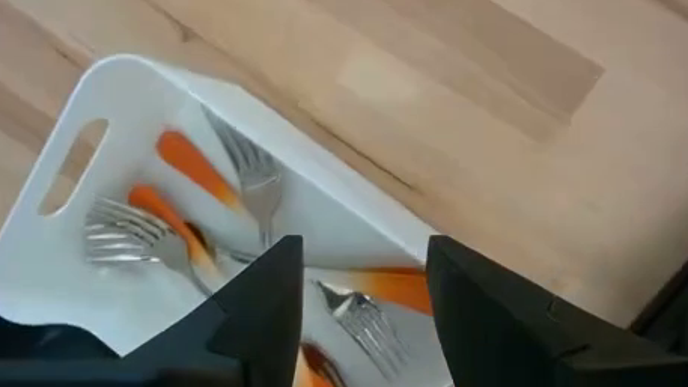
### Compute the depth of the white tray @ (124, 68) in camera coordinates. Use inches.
7.4 inches.

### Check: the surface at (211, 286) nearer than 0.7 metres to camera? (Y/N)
Y.

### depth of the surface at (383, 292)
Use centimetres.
24.8 centimetres.

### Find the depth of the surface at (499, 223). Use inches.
9.7 inches.

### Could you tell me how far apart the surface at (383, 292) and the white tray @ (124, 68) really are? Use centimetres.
15.6 centimetres.

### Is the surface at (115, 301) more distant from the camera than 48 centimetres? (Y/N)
N.

